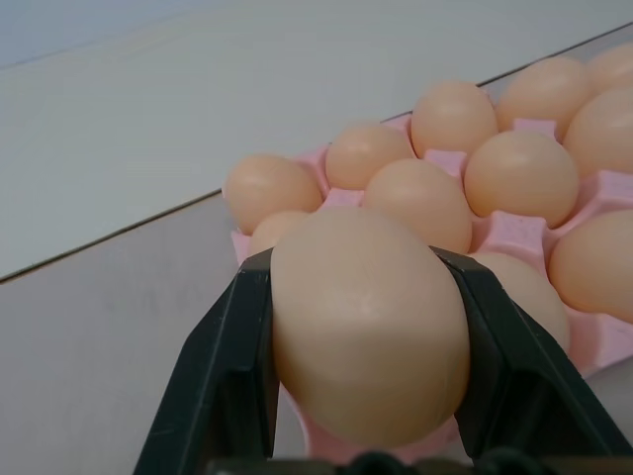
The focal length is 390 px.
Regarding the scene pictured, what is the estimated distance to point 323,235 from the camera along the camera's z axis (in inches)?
3.08

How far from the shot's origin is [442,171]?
142 mm

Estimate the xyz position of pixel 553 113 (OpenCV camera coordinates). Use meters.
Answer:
(0.104, -0.055, 0.170)

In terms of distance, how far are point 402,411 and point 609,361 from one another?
6.9 cm

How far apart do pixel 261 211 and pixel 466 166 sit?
0.083 meters

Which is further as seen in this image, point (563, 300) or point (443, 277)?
point (563, 300)

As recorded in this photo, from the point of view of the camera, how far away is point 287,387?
7.4 cm

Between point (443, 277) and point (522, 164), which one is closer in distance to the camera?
point (443, 277)

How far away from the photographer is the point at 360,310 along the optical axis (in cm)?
6.7

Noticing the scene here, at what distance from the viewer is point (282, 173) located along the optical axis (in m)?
0.159

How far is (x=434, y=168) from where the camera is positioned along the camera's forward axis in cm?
14.1

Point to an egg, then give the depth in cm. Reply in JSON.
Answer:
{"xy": [369, 326], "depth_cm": 6.6}

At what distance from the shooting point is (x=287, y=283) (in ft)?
0.241

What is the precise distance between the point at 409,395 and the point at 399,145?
120 mm

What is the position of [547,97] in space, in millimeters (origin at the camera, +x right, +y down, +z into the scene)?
(104, -64, 173)

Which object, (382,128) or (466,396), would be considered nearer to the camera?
(466,396)

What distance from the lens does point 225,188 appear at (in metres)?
0.168

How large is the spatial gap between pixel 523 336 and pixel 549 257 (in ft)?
0.260
